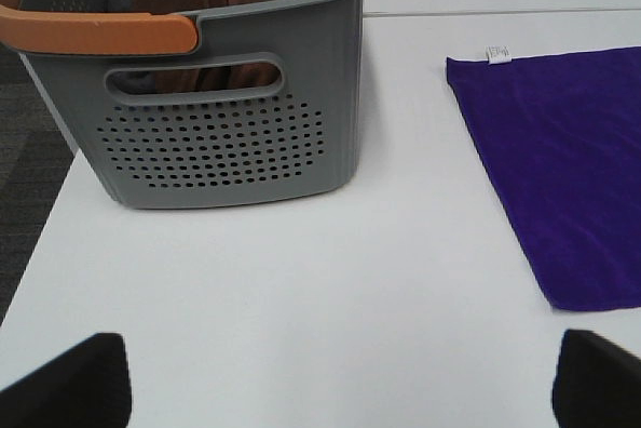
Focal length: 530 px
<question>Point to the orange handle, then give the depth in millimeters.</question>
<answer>[98, 31], 324 mm</answer>
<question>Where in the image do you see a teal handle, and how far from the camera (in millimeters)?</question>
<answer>No teal handle in view, so I can't say.</answer>
